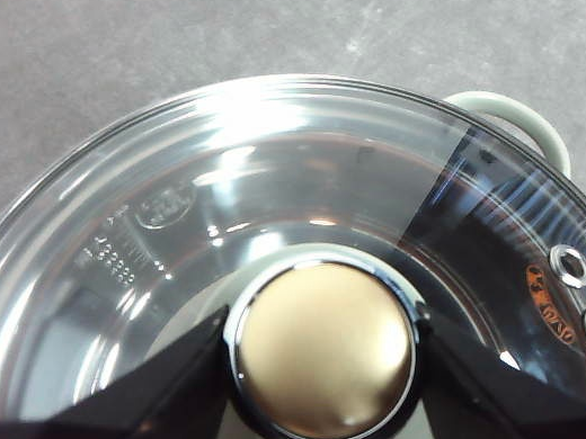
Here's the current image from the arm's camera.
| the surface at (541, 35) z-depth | 41 centimetres. |
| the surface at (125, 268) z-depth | 21 centimetres. |
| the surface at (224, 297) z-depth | 13 centimetres. |
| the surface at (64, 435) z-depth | 6 centimetres. |
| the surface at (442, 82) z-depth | 39 centimetres. |
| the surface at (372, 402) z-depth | 10 centimetres. |
